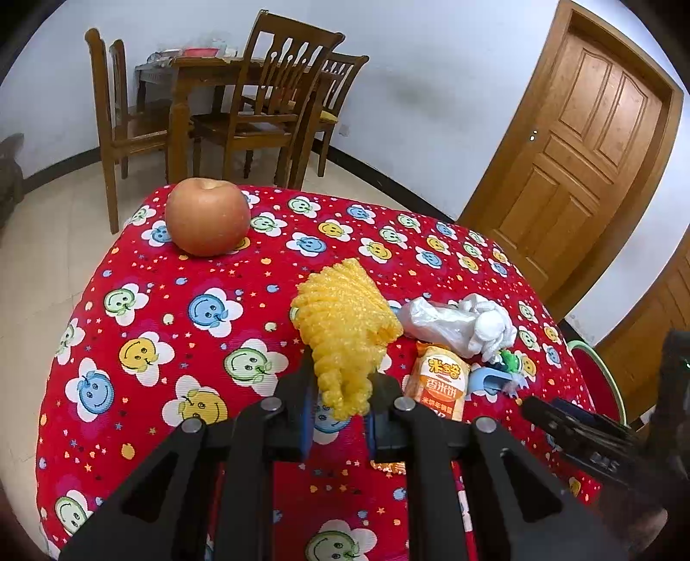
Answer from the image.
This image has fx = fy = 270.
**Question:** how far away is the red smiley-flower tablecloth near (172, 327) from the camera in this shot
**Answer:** Approximately 14.9 cm.

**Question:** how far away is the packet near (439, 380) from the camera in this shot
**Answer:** Approximately 15.8 cm.

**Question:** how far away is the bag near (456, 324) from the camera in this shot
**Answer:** Approximately 18.7 cm.

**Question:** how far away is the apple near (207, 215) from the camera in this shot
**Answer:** Approximately 17.7 cm.

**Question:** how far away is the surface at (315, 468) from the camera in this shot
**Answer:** Approximately 11.8 cm.

